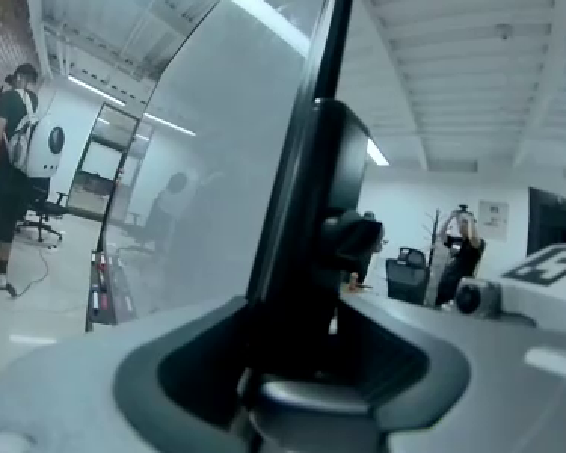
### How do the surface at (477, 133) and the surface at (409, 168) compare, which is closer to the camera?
The surface at (477, 133)

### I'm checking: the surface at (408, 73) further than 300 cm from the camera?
No

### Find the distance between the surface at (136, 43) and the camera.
Approx. 190 cm

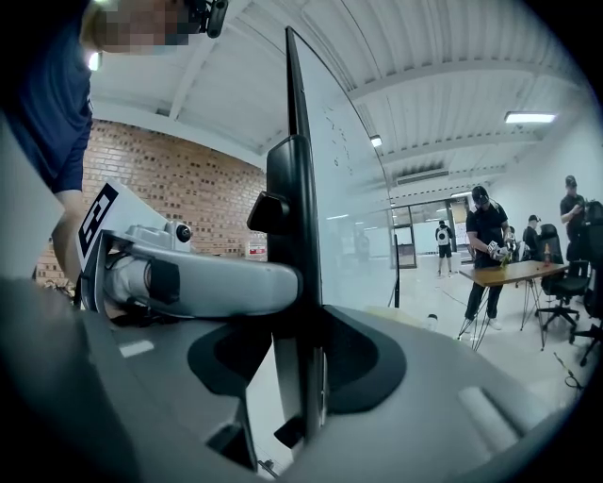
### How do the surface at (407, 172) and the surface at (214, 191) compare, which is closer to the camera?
The surface at (214, 191)

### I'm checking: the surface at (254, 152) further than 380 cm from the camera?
No

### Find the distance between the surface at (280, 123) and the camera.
Approx. 158 cm

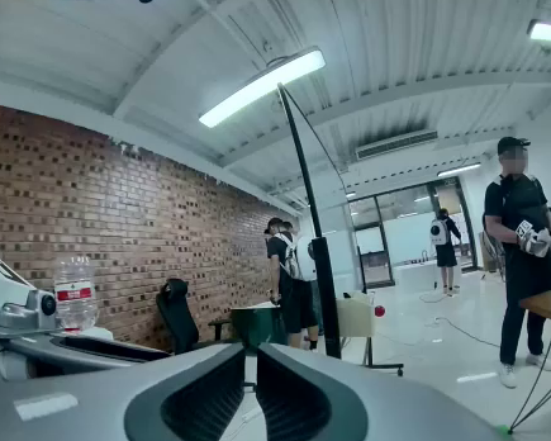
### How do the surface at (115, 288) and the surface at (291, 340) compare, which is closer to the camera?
The surface at (115, 288)

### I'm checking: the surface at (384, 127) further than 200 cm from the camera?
Yes

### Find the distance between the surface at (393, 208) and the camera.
Approx. 398 cm

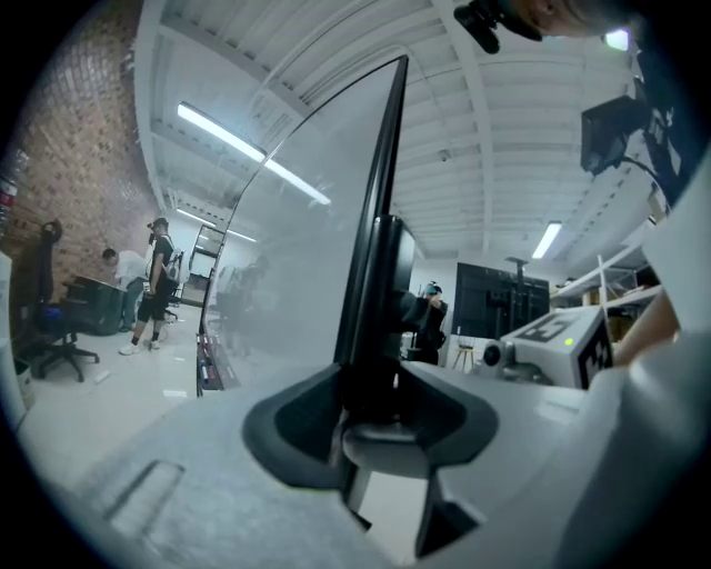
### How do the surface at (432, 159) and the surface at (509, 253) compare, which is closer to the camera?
The surface at (432, 159)

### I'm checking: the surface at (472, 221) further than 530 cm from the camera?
No

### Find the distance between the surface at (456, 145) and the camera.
Approx. 123 cm

